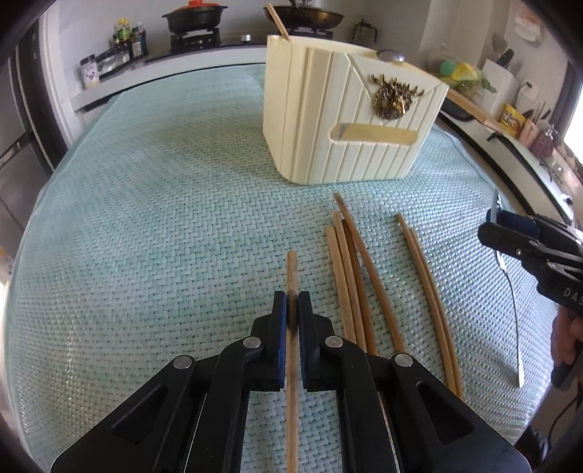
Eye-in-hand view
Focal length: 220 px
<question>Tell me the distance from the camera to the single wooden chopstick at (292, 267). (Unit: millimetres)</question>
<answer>145 millimetres</answer>
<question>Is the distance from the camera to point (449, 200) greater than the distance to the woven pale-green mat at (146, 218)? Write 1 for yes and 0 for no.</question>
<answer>1</answer>
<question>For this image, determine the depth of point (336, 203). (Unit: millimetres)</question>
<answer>192 millimetres</answer>
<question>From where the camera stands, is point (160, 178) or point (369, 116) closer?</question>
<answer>Point (369, 116)</answer>
